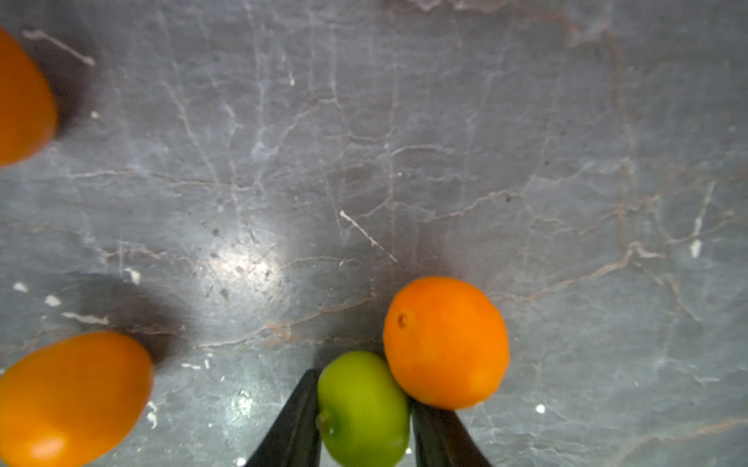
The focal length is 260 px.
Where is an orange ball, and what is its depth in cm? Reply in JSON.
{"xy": [445, 329], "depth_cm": 6.7}
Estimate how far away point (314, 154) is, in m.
0.073
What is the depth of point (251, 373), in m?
0.095
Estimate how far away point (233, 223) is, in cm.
7.8
